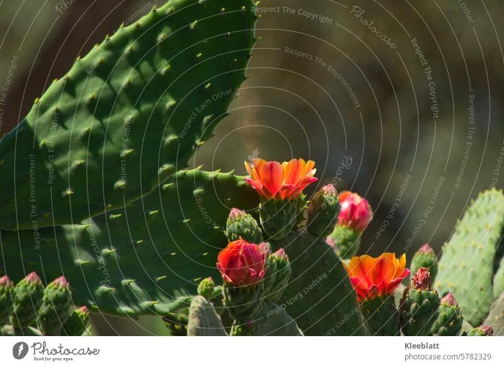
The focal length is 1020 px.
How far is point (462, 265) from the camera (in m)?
1.324
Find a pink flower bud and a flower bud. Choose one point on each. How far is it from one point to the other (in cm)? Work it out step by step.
Pink flower bud: pixel (241, 263), depth ≈ 89.7 cm
Flower bud: pixel (27, 301), depth ≈ 90.3 cm
Difference across the image ≈ 19.3 cm
Depth difference = 90.3 - 89.7 = 0.6 cm
Straight-line distance = sqrt(difference across the image^2 + depth difference^2) = sqrt(19.3^2 + 0.6^2) = 19.3 cm
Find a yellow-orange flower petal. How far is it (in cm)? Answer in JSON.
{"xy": [280, 177], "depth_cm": 103.6}
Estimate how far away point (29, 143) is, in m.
1.016
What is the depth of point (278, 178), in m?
1.036
